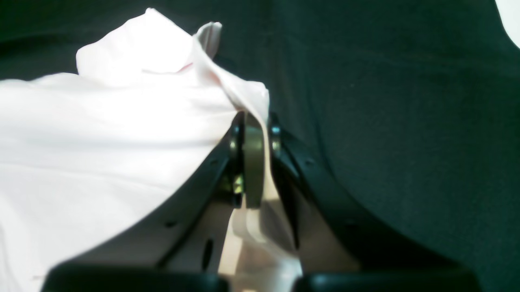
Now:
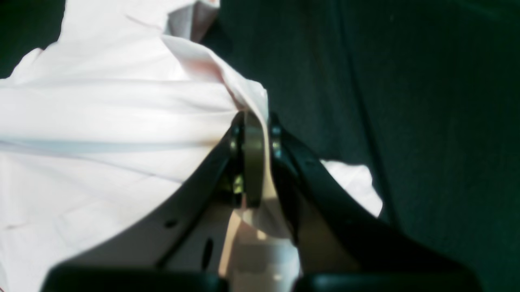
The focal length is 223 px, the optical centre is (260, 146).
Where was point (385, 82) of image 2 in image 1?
[349, 150]
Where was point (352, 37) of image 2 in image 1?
[319, 109]
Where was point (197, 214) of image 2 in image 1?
on the gripper
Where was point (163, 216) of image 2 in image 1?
on the gripper
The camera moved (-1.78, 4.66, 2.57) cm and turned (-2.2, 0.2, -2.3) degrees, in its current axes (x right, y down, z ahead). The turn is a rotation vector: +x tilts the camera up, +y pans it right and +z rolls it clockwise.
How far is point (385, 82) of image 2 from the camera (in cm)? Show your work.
Match in image 1: (349, 150)
Lens distortion: small
With the camera's turn undone = (349, 150) rotated by (2.2, -0.2, 2.3) degrees = (348, 145)
Disparity in y = 145 - 82 = 63 px
Pixels from centre = 145 - 146 = -1 px
Depth = (focal length * move down - pixels from centre * move ahead) / disparity = (223 * 4.66 - (-1) * 2.57) / 63 = (1039.18 - (-2.57)) / 63 = 1041.75 / 63 = 16.5 cm
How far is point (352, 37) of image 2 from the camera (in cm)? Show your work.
Match in image 1: (319, 109)
Lens distortion: small
With the camera's turn undone = (319, 109) rotated by (2.2, -0.2, 2.3) degrees = (320, 103)
Disparity in y = 103 - 37 = 66 px
Pixels from centre = 103 - 146 = -43 px
Depth = (focal length * move down - pixels from centre * move ahead) / disparity = (223 * 4.66 - (-43) * 2.57) / 66 = (1039.18 - (-110.51)) / 66 = 1149.69 / 66 = 17.4 cm
